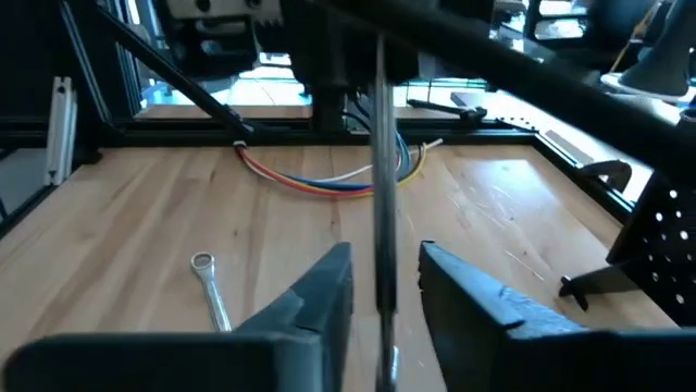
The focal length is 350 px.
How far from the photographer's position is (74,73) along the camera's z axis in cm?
48.2

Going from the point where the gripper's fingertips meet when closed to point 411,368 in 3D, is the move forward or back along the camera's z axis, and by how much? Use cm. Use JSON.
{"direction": "forward", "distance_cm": 16.6}

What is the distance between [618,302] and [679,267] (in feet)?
0.205

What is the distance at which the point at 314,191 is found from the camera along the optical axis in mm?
462

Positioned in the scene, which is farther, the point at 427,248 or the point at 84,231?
the point at 84,231

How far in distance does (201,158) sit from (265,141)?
10.2cm

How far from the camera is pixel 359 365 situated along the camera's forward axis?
0.276 meters

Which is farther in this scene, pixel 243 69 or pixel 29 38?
pixel 29 38

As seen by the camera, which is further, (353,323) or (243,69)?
(353,323)

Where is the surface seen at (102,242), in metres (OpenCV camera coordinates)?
(-0.270, 0.048, 0.373)

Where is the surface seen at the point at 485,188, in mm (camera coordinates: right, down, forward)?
(187, -12, 502)

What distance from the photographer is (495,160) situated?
22.77 inches

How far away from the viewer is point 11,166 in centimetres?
49.5

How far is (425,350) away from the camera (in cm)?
28.9

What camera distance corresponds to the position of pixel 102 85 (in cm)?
54.3

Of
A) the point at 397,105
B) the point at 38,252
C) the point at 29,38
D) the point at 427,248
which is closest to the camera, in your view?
the point at 427,248

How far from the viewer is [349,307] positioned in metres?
0.093

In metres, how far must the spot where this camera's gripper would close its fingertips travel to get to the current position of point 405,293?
0.243

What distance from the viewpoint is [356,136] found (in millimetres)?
590

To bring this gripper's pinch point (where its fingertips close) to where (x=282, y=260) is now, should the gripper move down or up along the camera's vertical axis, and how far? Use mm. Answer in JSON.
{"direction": "down", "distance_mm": 47}

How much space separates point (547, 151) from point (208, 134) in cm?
56.5

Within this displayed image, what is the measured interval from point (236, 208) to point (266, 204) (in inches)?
1.47

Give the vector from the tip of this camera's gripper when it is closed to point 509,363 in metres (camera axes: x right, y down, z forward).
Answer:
(0.014, 0.008, -0.054)

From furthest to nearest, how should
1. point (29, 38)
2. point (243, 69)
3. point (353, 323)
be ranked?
1. point (29, 38)
2. point (353, 323)
3. point (243, 69)

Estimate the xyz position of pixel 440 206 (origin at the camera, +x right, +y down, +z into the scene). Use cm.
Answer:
(11.3, 1.2, 46.1)

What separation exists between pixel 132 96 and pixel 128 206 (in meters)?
0.297

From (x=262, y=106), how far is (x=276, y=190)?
31.4 cm
